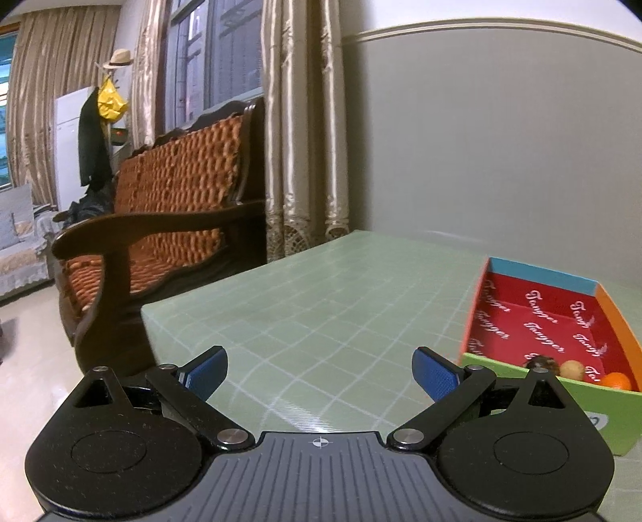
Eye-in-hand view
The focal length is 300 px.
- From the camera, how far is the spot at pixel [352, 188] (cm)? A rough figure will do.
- 79 cm
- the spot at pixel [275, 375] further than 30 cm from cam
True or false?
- False
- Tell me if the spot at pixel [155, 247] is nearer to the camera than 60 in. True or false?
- True
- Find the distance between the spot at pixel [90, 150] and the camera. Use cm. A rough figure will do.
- 150 cm
